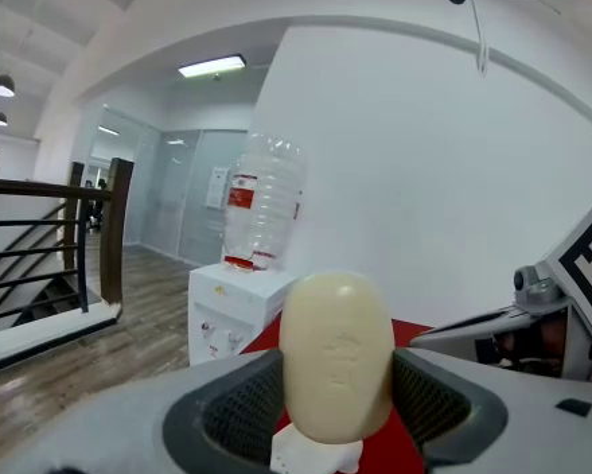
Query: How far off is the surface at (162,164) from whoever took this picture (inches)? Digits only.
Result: 147.2
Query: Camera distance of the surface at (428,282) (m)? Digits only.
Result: 0.657
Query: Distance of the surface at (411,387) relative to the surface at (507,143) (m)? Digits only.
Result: 1.074
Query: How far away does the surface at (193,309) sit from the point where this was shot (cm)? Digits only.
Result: 64.8
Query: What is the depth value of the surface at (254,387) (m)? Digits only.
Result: 0.068
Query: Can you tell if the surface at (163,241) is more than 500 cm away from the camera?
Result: Nope
